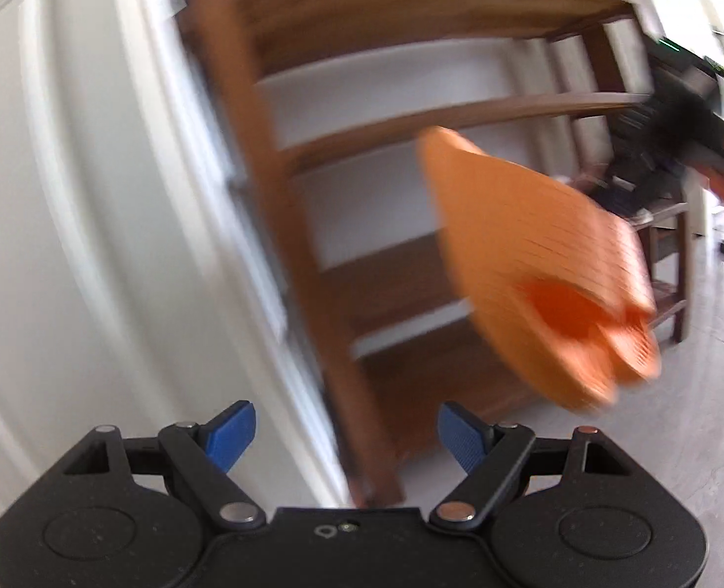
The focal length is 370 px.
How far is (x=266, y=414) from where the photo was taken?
33.0 cm

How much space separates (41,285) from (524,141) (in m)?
0.862

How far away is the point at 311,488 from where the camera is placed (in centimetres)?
36.6

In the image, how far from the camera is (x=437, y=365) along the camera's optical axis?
1.982 feet

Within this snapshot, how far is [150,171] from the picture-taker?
25.6cm

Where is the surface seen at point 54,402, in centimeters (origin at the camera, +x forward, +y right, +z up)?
(27.4, -31.8, -10.6)

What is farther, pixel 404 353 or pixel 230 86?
pixel 404 353

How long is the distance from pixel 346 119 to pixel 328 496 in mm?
617

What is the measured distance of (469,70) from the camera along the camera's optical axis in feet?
2.149

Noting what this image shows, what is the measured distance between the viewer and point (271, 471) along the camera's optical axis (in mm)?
342

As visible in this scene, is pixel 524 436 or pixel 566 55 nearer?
pixel 524 436

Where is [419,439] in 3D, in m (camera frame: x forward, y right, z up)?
(0.458, 0.077, -0.191)

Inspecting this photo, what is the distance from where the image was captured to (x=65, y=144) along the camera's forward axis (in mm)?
230

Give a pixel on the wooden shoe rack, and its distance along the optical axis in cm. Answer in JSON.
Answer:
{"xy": [356, 289], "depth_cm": 49.4}

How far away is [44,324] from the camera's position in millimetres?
255

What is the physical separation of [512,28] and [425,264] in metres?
0.519

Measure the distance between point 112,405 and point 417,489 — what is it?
0.419m

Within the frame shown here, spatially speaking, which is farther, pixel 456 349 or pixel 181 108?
pixel 456 349
